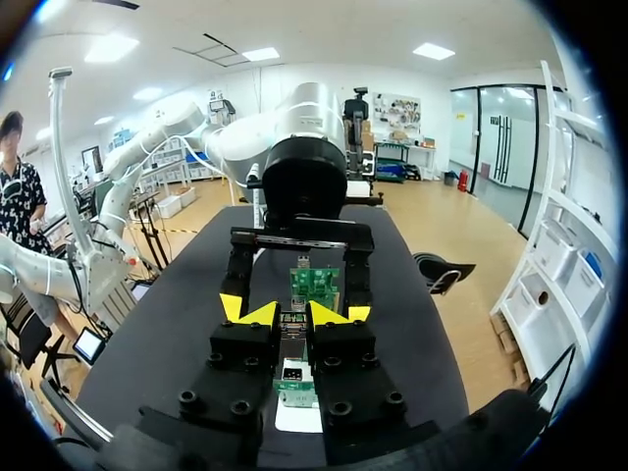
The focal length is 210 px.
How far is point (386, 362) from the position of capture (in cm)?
26.2

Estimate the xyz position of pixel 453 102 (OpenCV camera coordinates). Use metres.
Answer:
(3.455, -2.885, 3.074)

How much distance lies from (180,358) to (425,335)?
44.3 cm

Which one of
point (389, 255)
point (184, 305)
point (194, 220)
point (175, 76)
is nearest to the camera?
point (184, 305)

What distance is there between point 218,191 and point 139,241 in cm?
186.5

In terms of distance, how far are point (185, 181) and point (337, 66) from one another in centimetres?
431.2

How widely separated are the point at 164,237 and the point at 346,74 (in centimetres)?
436.9

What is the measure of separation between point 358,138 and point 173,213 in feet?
9.632

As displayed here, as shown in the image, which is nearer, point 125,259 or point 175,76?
point 125,259

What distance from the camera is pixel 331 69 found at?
3.275m

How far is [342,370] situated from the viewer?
6.3 centimetres

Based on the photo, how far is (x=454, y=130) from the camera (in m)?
3.342

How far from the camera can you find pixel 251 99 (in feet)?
12.279

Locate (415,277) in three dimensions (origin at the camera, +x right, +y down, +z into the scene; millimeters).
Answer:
(270, 114, 431)

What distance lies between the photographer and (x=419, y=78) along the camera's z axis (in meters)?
3.053

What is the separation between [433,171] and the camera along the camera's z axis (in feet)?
12.751

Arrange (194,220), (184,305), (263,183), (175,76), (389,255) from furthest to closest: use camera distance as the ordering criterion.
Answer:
(175,76), (194,220), (389,255), (184,305), (263,183)

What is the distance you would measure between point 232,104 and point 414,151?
4.139m

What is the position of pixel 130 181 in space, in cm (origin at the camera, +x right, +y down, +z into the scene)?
(-66.8, -19.0, 59.2)

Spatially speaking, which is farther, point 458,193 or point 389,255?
point 458,193

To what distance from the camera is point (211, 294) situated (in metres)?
0.422

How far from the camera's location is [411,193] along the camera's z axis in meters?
3.121
